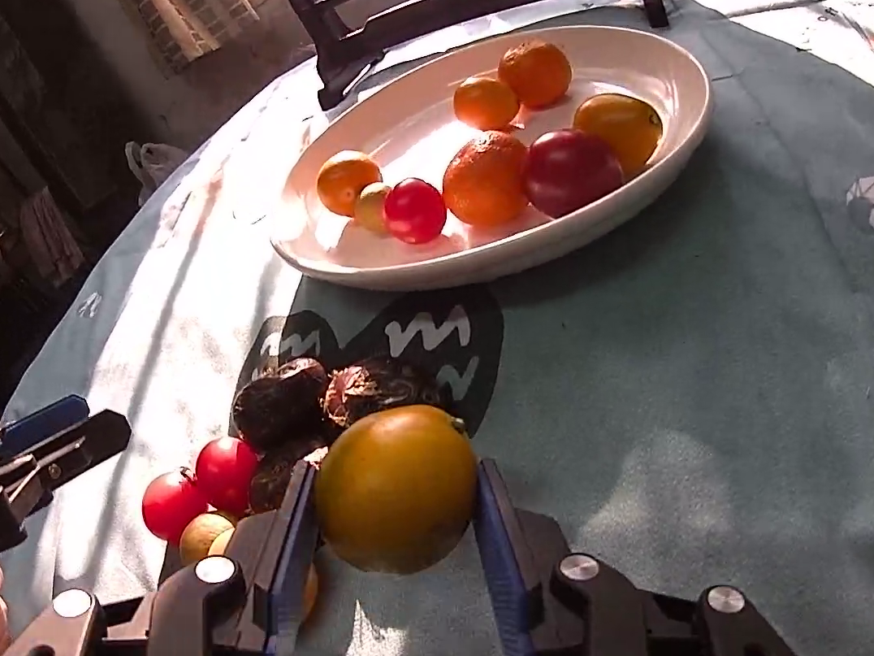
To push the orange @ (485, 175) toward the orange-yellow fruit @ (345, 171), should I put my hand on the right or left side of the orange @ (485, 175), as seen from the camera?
right
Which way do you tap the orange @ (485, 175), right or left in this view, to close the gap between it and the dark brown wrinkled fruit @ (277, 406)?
left
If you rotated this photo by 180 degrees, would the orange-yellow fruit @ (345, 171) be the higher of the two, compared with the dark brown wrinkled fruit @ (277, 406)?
no
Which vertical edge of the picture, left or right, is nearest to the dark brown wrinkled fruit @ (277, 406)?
left
